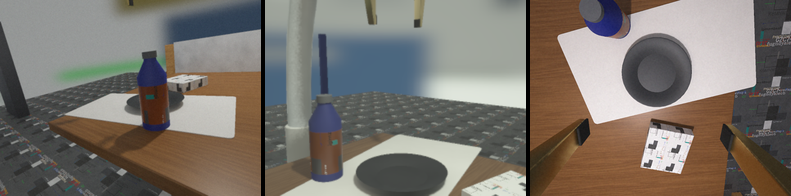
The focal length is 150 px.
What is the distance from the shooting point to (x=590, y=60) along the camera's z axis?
379mm

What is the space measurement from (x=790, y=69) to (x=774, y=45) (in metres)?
0.23

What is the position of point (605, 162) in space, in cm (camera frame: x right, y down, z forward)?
(-18.2, 21.2, 48.8)

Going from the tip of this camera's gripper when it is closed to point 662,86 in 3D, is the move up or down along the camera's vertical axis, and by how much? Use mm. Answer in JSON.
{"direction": "up", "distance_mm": 56}

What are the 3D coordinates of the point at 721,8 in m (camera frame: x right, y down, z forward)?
(0.141, -0.208, 0.354)

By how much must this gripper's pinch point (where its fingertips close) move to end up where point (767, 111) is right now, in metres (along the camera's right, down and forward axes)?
(0.826, 0.077, 1.063)

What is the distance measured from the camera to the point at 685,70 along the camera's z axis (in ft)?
1.26

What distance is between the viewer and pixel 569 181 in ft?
1.67

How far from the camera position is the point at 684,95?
421mm

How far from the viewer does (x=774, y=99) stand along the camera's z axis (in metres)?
1.16

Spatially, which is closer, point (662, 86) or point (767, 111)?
point (662, 86)

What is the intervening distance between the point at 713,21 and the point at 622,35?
0.22 meters

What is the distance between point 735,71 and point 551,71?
1.590 feet

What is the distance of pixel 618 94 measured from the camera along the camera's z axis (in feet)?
1.35

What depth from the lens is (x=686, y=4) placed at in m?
0.35

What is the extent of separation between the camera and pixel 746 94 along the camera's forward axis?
1131 mm

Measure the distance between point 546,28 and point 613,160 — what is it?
16.25 inches

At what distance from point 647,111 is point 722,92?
0.719 ft

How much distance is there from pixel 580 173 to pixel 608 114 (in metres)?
0.24

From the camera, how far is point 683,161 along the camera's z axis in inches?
17.87

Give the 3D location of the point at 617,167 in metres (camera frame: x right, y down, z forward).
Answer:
(-0.146, 0.233, 0.497)
